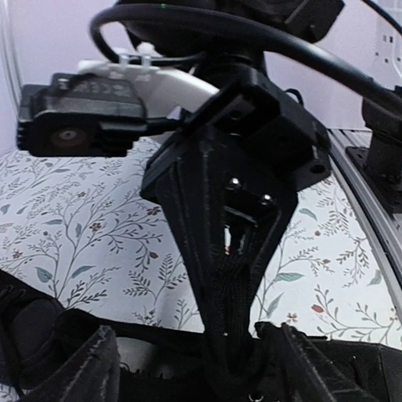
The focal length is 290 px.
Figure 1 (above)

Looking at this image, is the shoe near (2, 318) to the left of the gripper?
yes
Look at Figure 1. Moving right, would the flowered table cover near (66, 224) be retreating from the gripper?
no
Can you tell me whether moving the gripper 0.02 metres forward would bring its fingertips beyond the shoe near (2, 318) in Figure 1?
no
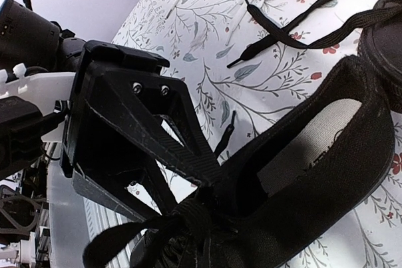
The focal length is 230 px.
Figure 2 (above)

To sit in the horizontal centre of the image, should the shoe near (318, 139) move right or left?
left
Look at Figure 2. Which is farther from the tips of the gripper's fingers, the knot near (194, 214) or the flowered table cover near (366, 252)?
the flowered table cover
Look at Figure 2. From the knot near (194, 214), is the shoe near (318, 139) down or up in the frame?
up
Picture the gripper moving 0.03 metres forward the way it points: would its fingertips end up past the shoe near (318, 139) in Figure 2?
no
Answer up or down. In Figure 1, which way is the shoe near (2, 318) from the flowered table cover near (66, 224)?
down
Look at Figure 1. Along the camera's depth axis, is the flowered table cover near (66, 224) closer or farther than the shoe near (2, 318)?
farther
